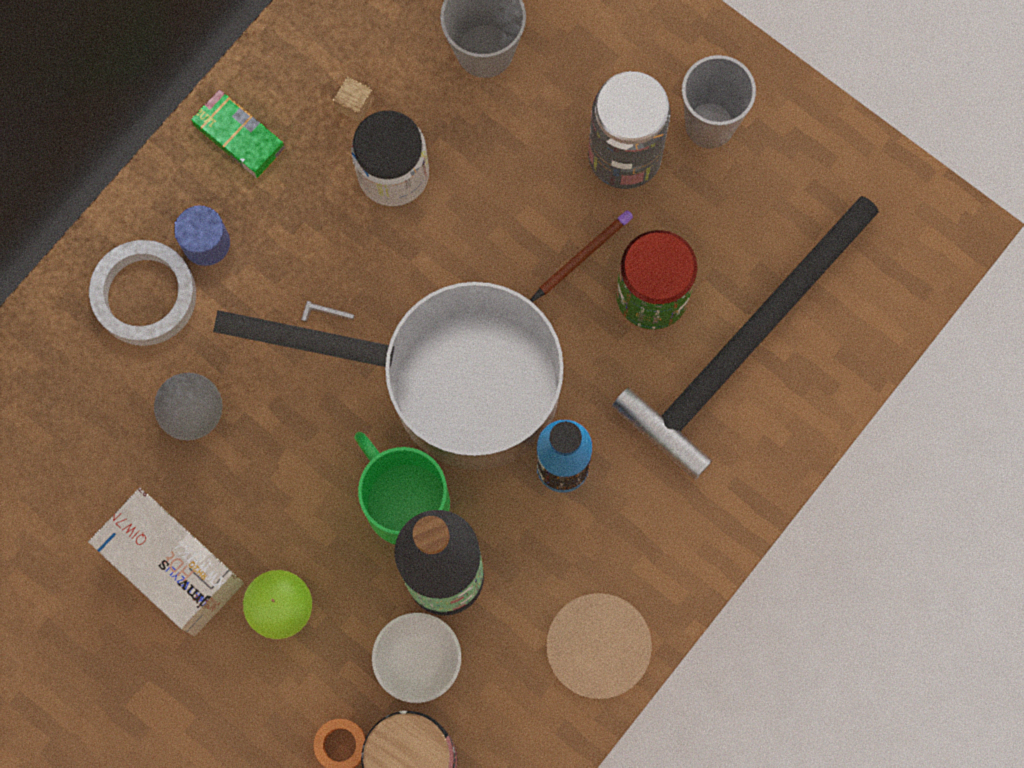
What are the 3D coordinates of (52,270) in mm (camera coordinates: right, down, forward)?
(-468, -116, 2037)

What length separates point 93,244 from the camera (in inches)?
80.41

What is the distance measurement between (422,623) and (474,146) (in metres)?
0.494

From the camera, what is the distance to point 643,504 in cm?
198.0

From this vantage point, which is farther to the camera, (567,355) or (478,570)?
(567,355)

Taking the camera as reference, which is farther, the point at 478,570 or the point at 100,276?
the point at 100,276

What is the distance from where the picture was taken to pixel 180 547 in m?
1.895

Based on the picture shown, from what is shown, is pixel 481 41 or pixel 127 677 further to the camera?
pixel 481 41

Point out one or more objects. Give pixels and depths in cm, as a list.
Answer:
- box [166, 562]: 189.2 cm
- cup [483, 33]: 208.4 cm

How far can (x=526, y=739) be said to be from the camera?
193.2 centimetres

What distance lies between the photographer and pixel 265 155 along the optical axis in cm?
203.7

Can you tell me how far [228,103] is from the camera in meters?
2.049

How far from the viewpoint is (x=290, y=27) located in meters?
2.091

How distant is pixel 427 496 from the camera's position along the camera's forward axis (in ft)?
6.495

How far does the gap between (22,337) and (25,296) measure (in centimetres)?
4.3

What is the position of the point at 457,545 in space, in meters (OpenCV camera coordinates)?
(-0.048, 0.141, 1.744)

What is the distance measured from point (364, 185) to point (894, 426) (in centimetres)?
97.6

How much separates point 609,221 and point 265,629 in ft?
1.768
